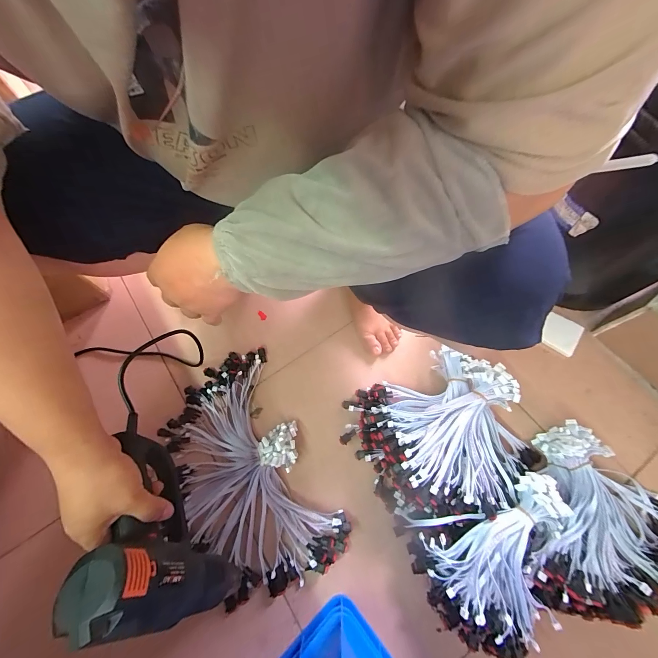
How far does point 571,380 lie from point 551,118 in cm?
59.4

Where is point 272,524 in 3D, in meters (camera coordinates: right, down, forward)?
(-0.091, 0.317, 0.488)

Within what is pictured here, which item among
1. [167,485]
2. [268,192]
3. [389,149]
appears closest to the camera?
[389,149]

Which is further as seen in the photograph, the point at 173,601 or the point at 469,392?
the point at 469,392

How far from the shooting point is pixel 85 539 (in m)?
0.29

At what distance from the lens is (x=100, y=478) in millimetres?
286

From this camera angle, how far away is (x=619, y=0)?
0.346 ft

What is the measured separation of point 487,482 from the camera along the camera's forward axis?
0.44 meters

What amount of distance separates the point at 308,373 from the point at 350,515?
0.25 meters

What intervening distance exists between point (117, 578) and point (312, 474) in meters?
0.30

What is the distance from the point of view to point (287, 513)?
485mm

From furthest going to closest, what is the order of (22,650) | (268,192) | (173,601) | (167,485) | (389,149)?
(22,650) → (167,485) → (173,601) → (268,192) → (389,149)

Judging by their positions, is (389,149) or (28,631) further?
(28,631)

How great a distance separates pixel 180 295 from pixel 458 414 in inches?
16.56

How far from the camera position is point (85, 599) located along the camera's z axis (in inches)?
10.01

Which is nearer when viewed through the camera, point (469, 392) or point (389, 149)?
point (389, 149)

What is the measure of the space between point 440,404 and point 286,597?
375 millimetres

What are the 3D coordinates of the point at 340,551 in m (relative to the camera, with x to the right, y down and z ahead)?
(0.017, 0.342, 0.462)

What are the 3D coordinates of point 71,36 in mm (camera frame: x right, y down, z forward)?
(-154, -175, 180)

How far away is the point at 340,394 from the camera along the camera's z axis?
571 mm

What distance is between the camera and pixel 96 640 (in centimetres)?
24.4

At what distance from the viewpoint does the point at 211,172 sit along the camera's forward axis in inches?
10.98

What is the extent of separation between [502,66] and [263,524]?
0.58 m
